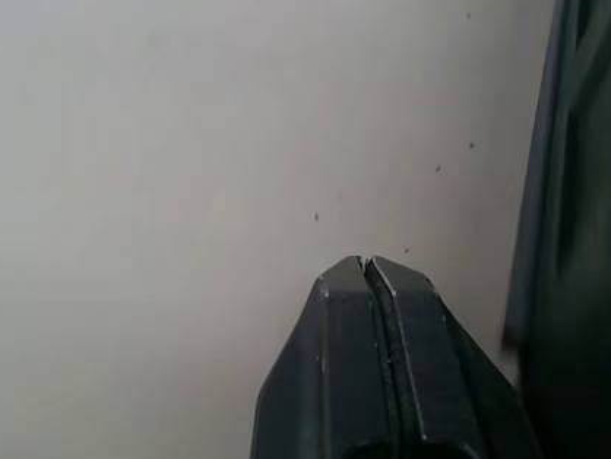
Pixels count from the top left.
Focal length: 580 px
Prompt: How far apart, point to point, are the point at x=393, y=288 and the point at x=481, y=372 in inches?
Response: They're about 0.6 inches apart.

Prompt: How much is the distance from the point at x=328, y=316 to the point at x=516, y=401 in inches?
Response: It comes to 1.0 inches.

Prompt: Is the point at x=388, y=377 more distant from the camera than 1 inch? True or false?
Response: True

